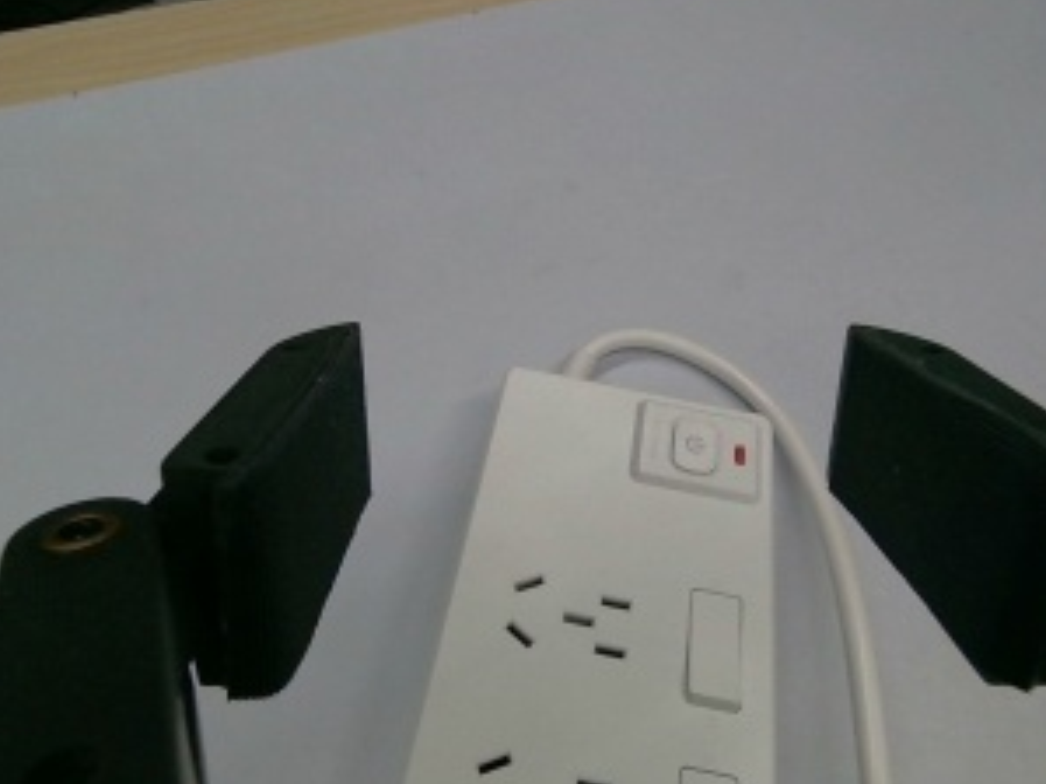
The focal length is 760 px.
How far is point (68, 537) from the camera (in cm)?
7.2
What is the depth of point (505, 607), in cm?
19.7
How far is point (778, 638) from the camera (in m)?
0.222
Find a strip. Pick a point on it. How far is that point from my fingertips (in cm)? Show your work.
Where the fingertips would meet: at (617, 385), depth ~ 11.2 cm
Strip: at (631, 596), depth ~ 20.1 cm
Forward = object depth - fingertip depth = 20.1 - 11.2 = 8.9 cm
Right of the fingertips ~ 1.2 cm
Down from the fingertips ~ 5.8 cm
Total distance = sqrt(forward**2 + right**2 + down**2) = sqrt(8.9**2 + 1.2**2 + 5.8**2) = 10.7 cm
